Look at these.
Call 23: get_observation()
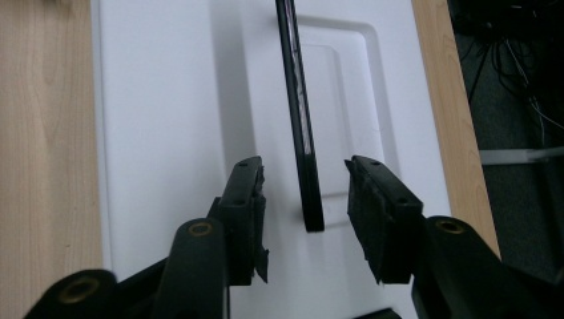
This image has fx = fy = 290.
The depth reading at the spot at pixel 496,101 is 139 cm.
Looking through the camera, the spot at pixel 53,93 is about 23 cm away.
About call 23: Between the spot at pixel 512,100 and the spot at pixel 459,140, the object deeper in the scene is the spot at pixel 512,100.
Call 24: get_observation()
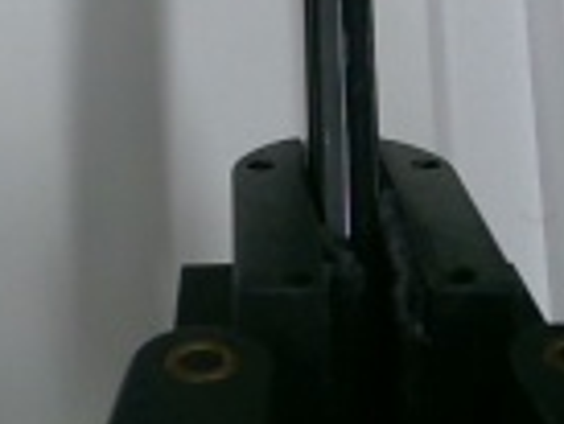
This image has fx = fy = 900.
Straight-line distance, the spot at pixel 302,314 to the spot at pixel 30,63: 13 cm.
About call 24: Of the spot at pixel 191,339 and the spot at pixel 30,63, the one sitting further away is the spot at pixel 30,63.
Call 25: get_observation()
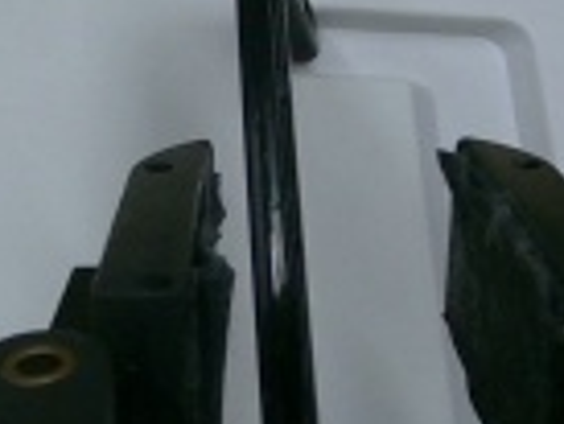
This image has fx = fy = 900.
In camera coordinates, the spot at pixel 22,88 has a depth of 18 cm.
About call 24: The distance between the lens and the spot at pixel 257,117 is 21 cm.
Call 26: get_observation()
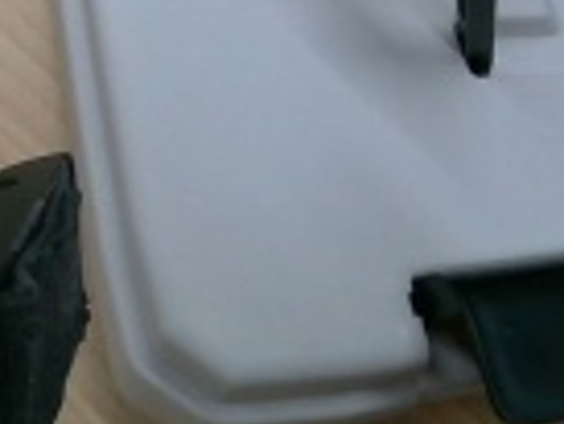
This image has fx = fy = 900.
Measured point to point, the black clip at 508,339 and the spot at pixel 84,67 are 10 cm apart.
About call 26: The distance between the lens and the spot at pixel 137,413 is 18 cm.
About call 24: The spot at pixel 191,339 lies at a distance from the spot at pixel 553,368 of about 3 cm.
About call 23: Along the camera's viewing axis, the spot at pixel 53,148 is 23 cm out.
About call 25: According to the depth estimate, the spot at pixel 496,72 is 21 cm from the camera.
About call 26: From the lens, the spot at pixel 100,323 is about 19 cm away.
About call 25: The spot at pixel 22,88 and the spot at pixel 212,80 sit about 4 cm from each other.
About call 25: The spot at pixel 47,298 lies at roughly 17 cm from the camera.
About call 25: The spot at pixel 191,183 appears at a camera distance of 10 cm.
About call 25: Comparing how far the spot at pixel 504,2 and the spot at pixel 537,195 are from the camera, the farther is the spot at pixel 504,2.
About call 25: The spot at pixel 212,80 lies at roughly 19 cm from the camera.
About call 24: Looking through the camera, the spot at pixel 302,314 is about 8 cm away.
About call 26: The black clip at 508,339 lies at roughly 17 cm from the camera.
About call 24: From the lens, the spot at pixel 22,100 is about 19 cm away.
